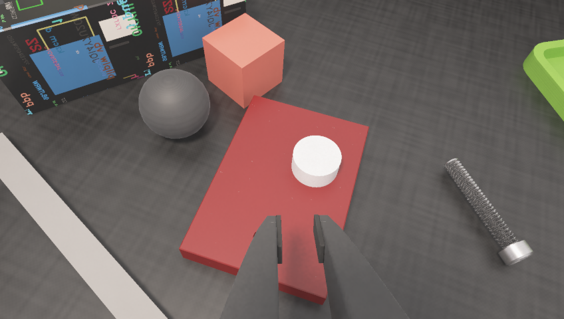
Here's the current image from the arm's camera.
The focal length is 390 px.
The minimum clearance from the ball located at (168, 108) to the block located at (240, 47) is 1.9 centimetres.
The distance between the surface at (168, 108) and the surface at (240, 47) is 6.3 centimetres.
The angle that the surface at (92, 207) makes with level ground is 0 deg.
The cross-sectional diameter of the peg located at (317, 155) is 2.7 centimetres.
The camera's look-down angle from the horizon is 57 deg.
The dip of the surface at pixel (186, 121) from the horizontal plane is 76 deg.
